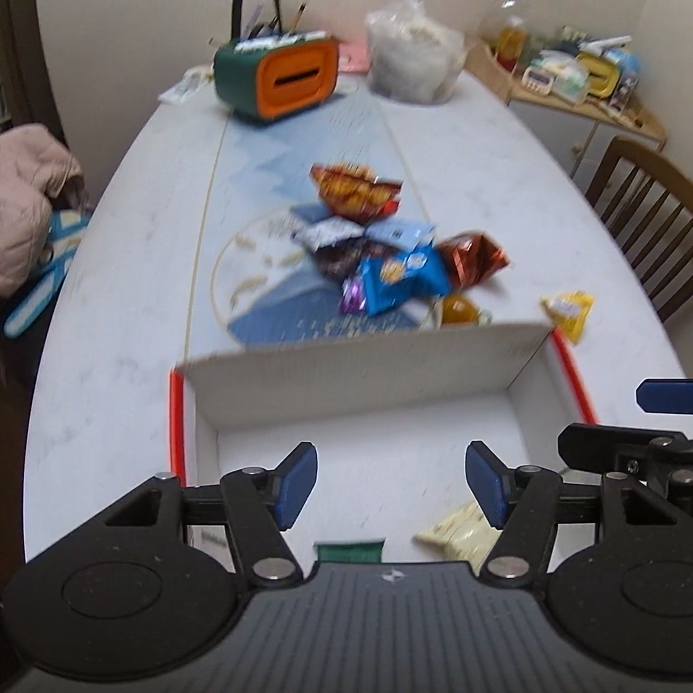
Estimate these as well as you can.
(1) Which way does the blue cookie packet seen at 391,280 have to go in the picture to reach the box seen at 391,410? Up or down?
Solution: down
(2) Would you say the blue cookie packet is wider than 3.4 centimeters?
Solution: yep
